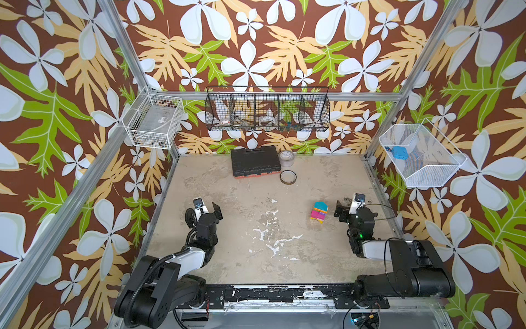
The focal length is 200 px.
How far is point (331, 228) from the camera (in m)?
0.935
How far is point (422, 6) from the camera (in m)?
0.708
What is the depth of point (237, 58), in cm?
83.5
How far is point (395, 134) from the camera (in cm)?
103.0
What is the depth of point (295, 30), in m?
0.757
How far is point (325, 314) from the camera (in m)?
0.733
